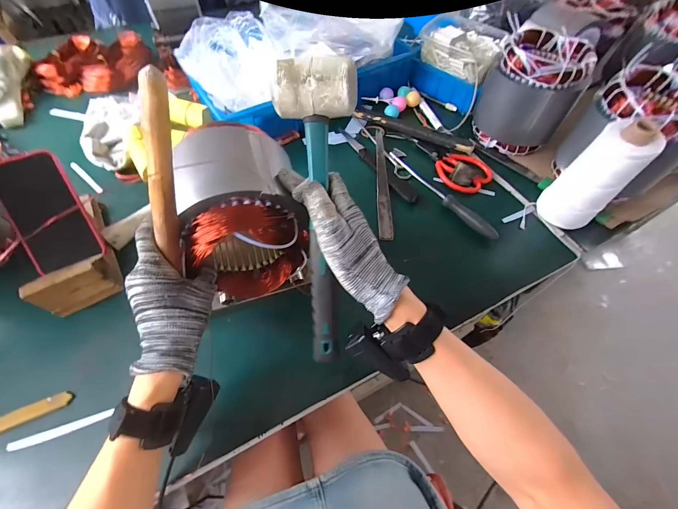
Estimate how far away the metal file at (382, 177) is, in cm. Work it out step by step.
Opposite edges: (381, 127), (386, 241)
Physical span parallel to the image plane ≈ 20.8 cm
Span in the image = √((386 − 381)² + (241 − 127)²) = 114 px
Focal length ≈ 300 px
Depth = focal length × physical span ÷ span in the image = 300 × 20.8 ÷ 114 = 54.7 cm
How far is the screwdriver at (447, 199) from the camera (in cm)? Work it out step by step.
Opposite edges: (386, 153), (497, 238)
Physical span parallel to the image plane ≈ 24.4 cm
Span in the image = √((497 − 386)² + (238 − 153)²) = 140 px
Depth = focal length × physical span ÷ span in the image = 300 × 24.4 ÷ 140 = 52.3 cm
